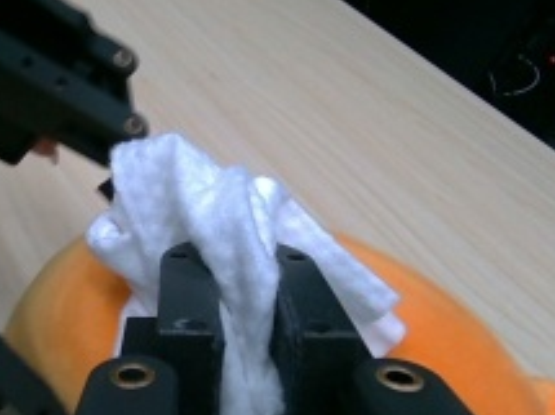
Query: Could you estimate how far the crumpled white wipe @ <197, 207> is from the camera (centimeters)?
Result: Around 9.6 cm.
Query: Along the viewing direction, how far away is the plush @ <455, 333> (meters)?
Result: I'd estimate 0.116 m.
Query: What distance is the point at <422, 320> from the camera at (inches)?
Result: Close to 4.5 in.
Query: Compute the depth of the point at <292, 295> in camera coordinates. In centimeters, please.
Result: Its depth is about 8.4 cm.
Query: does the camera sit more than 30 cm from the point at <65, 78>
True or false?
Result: False.
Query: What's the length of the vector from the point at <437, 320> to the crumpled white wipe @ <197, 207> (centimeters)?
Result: ~5.4 cm
